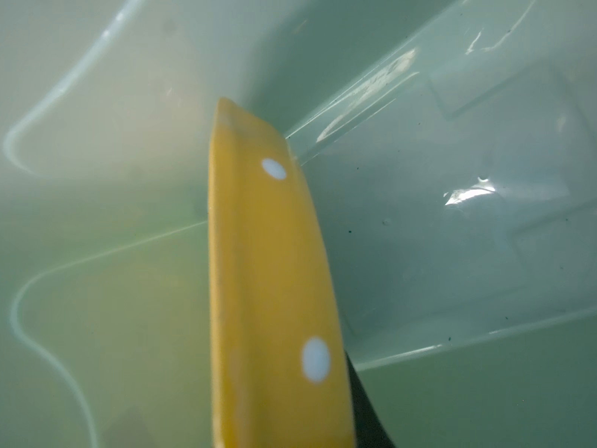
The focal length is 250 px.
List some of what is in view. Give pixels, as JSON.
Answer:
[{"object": "yellow white-dotted plate", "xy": [261, 252]}]

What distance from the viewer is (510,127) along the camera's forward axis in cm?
15.3

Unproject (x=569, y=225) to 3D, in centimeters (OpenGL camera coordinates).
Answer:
(16.3, -0.1, -15.0)

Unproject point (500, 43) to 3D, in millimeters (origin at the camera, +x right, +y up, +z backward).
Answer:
(122, 103, -149)

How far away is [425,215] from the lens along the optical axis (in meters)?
0.181

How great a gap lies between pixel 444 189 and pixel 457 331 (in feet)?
0.325

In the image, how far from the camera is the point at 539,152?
14.9 cm

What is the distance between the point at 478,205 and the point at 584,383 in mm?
125

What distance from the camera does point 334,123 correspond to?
7.65 inches

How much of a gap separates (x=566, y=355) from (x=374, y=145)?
0.180 meters

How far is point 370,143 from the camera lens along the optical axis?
7.35 inches

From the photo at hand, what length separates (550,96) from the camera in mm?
143

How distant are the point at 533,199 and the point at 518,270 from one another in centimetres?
4.4

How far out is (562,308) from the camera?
0.159 meters

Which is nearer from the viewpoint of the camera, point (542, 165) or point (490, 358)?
point (542, 165)

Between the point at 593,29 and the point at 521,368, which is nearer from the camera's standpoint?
the point at 593,29

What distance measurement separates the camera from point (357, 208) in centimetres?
19.9
